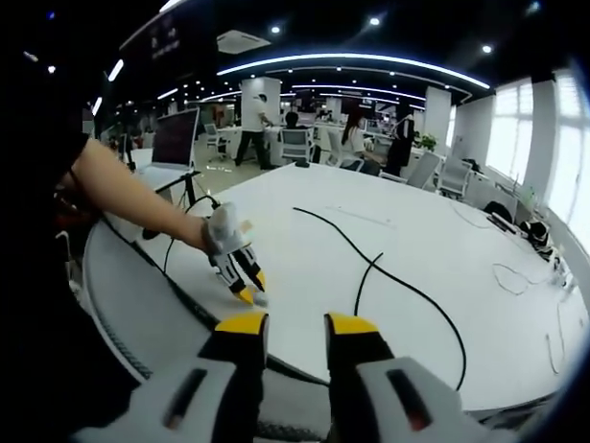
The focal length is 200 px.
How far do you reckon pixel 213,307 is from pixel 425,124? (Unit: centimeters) Best guess: 612.2 centimeters.
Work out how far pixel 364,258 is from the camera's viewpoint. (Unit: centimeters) That's 51.5 centimeters.
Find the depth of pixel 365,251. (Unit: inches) It's 21.3 inches away.
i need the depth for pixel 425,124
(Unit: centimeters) Looks like 425.1 centimeters.
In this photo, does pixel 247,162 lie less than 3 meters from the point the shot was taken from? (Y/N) N.
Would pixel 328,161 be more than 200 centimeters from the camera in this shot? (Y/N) Y.
